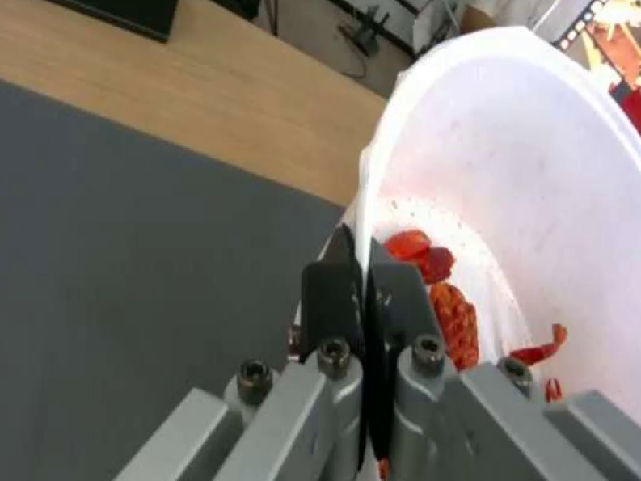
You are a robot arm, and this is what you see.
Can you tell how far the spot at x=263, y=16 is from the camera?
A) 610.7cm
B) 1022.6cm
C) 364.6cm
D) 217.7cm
D
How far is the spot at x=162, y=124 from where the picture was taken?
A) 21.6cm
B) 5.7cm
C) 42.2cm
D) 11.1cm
C
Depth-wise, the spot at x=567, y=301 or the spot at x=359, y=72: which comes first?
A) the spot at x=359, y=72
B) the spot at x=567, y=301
B
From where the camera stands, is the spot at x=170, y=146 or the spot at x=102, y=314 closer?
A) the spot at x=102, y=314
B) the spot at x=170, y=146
A
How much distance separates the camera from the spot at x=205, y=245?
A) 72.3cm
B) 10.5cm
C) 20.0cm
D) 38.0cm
D
